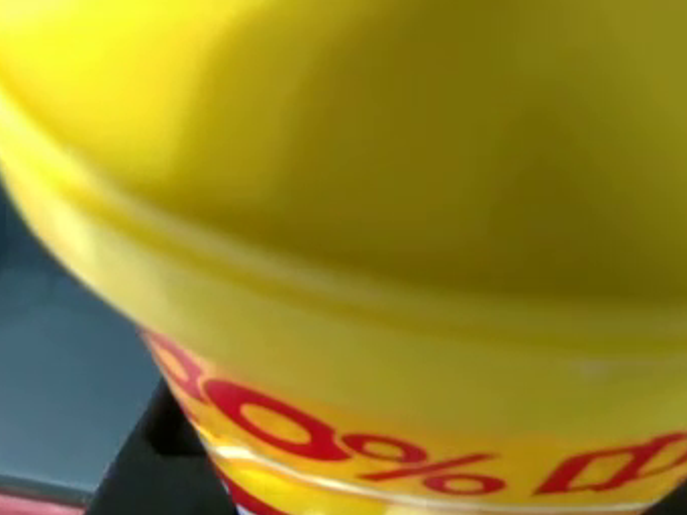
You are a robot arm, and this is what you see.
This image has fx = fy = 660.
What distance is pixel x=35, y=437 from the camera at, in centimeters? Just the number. 37
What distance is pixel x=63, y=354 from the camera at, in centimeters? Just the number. 39
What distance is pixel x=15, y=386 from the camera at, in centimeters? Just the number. 38
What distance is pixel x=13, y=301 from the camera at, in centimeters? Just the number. 41
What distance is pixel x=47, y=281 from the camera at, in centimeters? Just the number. 42
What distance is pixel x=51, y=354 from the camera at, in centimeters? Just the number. 39
